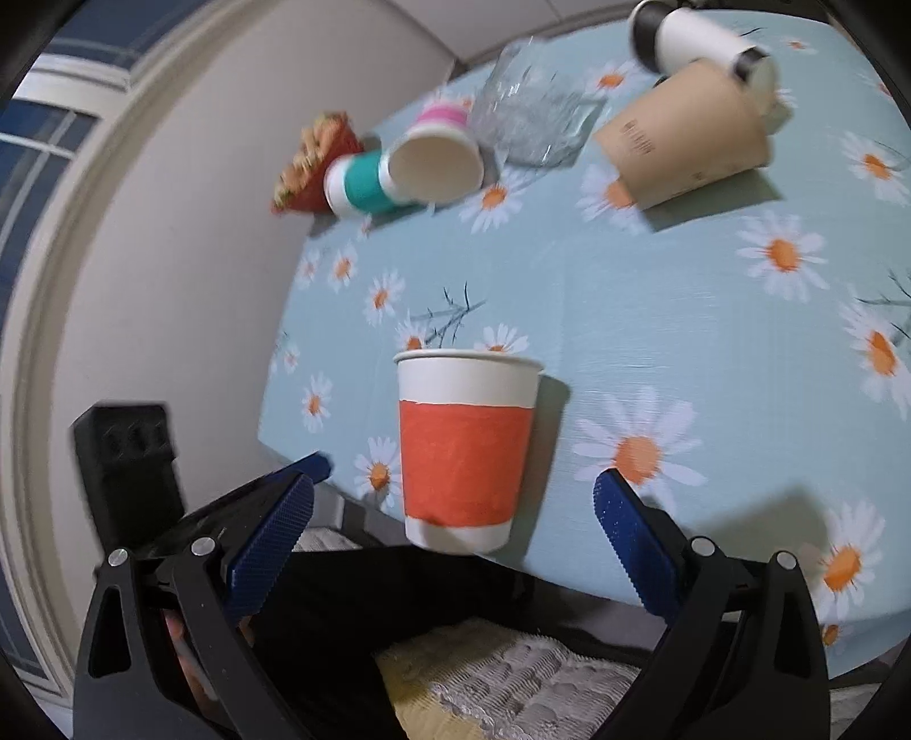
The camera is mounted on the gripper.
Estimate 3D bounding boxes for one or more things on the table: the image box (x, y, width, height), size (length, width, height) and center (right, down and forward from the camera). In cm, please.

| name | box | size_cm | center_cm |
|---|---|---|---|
| orange and white cup | [395, 350, 148, 204] | [9.3, 4.9, 7.0] | [0.9, 4.2, 16.5] |

